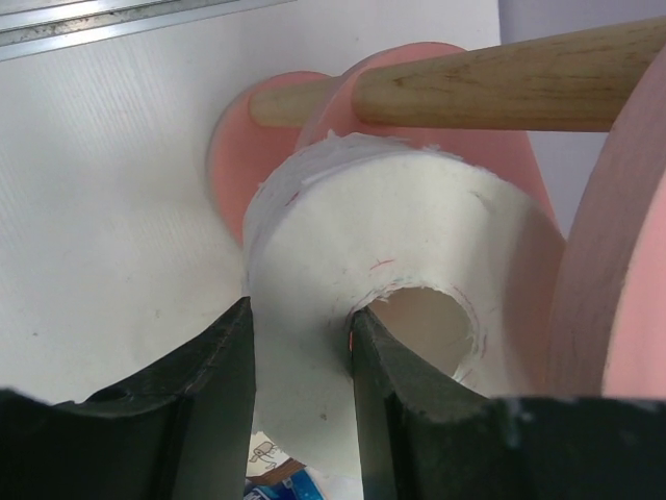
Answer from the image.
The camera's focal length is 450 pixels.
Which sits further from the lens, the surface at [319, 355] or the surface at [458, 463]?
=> the surface at [319, 355]
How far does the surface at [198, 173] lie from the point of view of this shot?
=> 39.7cm
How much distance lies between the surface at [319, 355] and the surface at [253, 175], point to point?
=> 28.3cm
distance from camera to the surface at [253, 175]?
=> 39.6cm
